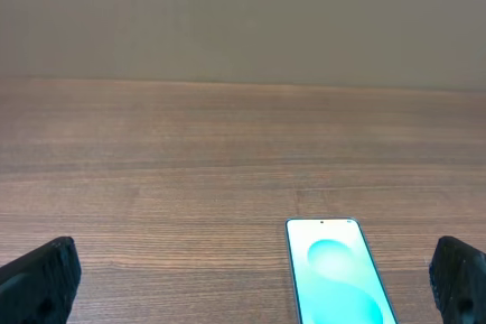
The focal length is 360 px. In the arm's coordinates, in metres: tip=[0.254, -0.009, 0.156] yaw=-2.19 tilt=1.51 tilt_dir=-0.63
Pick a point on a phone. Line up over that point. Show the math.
Phone: at (340, 294)
Where the gripper would land: below the picture
Error right in the picture ≈ 0.074 m
Error up in the picture ≈ 0.108 m
Picture right, in the arm's axes = (cos(yaw), sin(yaw)) = (cos(-2.19), sin(-2.19)) = (-0.580, -0.814)
Picture up, in the arm's axes = (-sin(yaw), cos(yaw)) = (0.814, -0.580)
Move = error right × picture right + error up × picture up = 0.074 × (-0.580, -0.814) + 0.108 × (0.814, -0.580) = (0.045, -0.123) m
Goal = tip + move = (0.254, -0.009) + (0.045, -0.123) = (0.299, -0.132) m
Length of the move = √(0.045² + (-0.123)²) = 0.131 m
Lined up already (within 0.02 m)? 0.131 ≥ 0.02, so no
